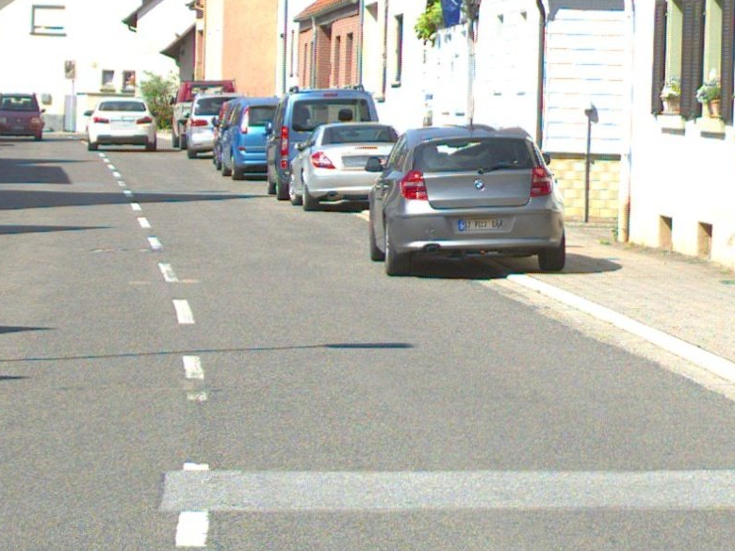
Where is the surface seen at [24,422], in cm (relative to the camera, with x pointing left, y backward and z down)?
(177, -1677, 75)

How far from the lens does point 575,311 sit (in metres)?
25.6

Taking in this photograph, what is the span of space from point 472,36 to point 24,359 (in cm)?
3680

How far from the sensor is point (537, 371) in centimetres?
1981

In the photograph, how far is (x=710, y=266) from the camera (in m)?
31.6

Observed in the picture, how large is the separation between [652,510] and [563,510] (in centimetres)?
36

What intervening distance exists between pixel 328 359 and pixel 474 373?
150cm

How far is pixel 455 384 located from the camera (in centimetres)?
1878

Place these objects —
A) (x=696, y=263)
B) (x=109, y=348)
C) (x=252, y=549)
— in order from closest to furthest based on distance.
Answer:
(x=252, y=549) → (x=109, y=348) → (x=696, y=263)

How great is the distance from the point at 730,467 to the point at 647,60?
95.3 feet

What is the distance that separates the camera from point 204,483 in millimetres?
14086

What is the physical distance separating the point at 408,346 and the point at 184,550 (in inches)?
391

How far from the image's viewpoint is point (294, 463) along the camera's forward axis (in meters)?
14.9

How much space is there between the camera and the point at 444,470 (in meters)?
14.7

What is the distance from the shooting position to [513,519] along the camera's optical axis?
511 inches

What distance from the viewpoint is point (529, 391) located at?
18580 millimetres

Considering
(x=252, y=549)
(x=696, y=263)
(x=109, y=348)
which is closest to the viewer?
(x=252, y=549)

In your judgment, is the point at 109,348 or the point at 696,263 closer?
the point at 109,348

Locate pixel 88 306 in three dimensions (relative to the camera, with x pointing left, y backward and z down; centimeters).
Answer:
(219, -2552, 24)

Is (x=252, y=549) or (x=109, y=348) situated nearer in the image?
(x=252, y=549)

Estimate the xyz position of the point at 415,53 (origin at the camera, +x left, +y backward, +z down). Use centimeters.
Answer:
(-96, -6581, -451)

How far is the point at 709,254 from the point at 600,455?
18.5 meters
